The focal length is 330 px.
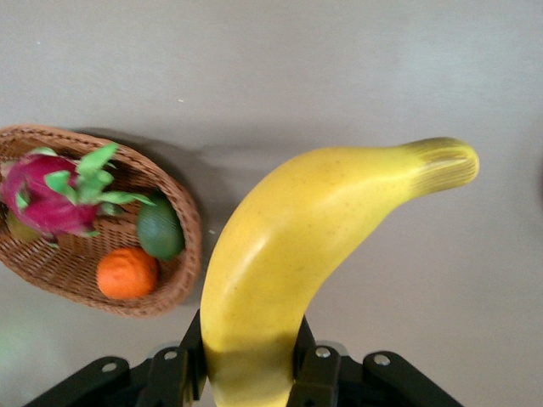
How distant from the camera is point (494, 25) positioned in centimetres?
32.5

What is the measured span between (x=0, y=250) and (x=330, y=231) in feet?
1.867

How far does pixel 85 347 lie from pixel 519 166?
28.46 inches

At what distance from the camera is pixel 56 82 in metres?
0.448

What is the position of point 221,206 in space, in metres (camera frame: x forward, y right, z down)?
(0.449, -0.068, 0.005)

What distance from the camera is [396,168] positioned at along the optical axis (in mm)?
106

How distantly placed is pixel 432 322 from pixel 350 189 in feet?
1.359

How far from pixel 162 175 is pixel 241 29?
191 millimetres

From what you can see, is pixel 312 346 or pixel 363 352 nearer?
pixel 312 346

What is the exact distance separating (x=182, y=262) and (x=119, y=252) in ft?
0.277

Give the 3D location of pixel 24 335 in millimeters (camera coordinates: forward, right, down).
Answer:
(618, -468, 250)

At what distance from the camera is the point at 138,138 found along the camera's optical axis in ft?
1.462

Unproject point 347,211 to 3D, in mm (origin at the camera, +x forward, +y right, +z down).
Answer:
(102, 24, 3)

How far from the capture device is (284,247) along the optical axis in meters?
0.102

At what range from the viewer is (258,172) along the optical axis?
1.392 feet

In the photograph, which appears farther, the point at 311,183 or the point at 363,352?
the point at 363,352

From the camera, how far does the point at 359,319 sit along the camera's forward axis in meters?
0.456

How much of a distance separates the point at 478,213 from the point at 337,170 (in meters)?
0.354

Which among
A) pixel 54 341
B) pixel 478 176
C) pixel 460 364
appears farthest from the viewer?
pixel 54 341

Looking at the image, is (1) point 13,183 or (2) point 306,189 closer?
(2) point 306,189

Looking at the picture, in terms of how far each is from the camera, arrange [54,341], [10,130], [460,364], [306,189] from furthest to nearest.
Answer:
1. [54,341]
2. [460,364]
3. [10,130]
4. [306,189]

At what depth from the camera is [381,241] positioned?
0.416 meters

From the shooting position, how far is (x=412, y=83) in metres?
0.356
